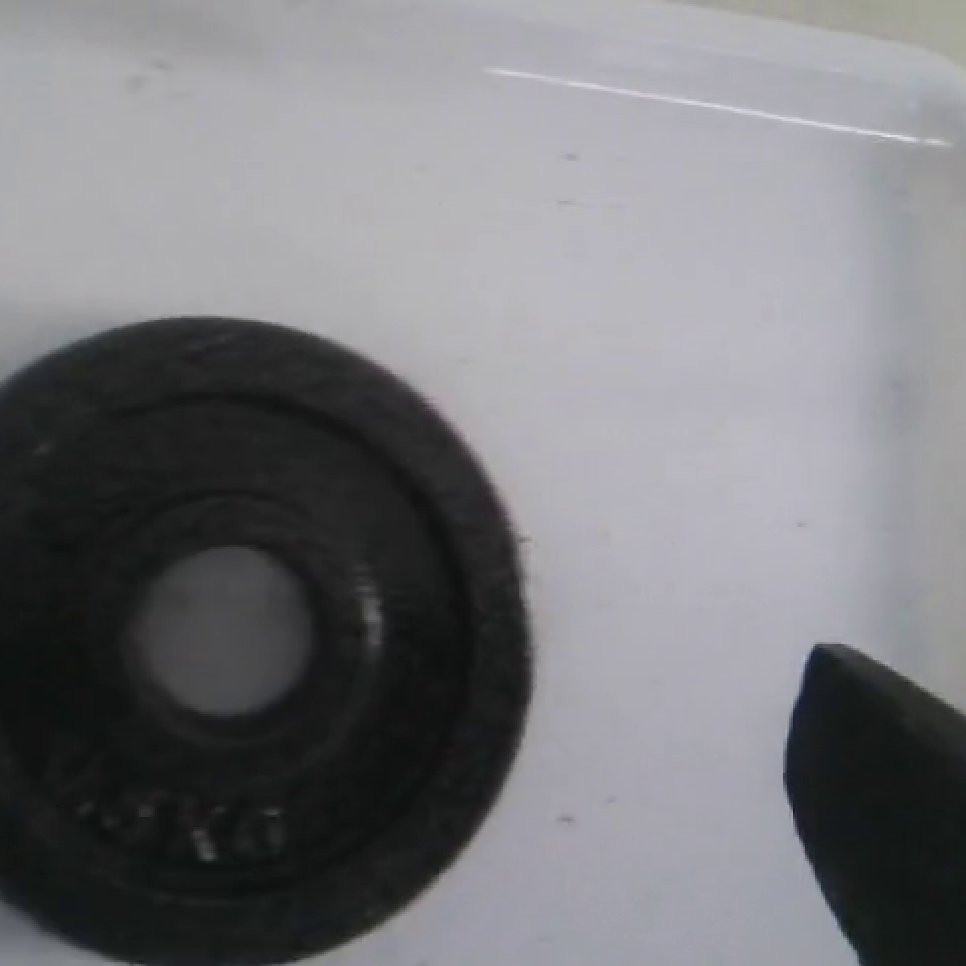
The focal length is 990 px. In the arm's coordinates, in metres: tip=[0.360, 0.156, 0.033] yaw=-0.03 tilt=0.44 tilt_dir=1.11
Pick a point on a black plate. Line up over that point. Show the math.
Black plate: pixel (208, 645)
Where the gripper would land: (366, 666)
Error right in the image: about -0.022 m
Error up in the image: about 0.002 m
Image right, in the arm's axes = (cos(yaw), sin(yaw)) = (cos(-0.03), sin(-0.03)) = (1.000, -0.030)
Image up, in the arm's axes = (-sin(yaw), cos(yaw)) = (0.030, 1.000)
Move = error right * image right + error up * image up = -0.022 * (1.000, -0.030) + 0.002 * (0.030, 1.000) = (-0.022, 0.003) m
Target = tip + move = (0.360, 0.156) + (-0.022, 0.003) = (0.338, 0.159) m
Distance to move = sqrt((-0.022)^2 + 0.003^2) = 0.022 m
Lined up before the move (within 0.02 m)? 0.022 >= 0.02, so no
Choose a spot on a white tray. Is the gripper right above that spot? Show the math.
White tray: pixel (669, 302)
Where the gripper would land: (366, 666)
Error right in the image: about 0.053 m
Error up in the image: about 0.058 m
Image right, in the arm's axes = (cos(yaw), sin(yaw)) = (cos(-0.03), sin(-0.03)) = (1.000, -0.030)
Image up, in the arm's axes = (-sin(yaw), cos(yaw)) = (0.030, 1.000)
Move = error right * image right + error up * image up = 0.053 * (1.000, -0.030) + 0.058 * (0.030, 1.000) = (0.055, 0.056) m
Target = tip + move = (0.360, 0.156) + (0.055, 0.056) = (0.415, 0.212) m
Distance to move = sqrt(0.055^2 + 0.056^2) = 0.078 m
Lined up (within 0.02 m)? 0.078 >= 0.02, so no
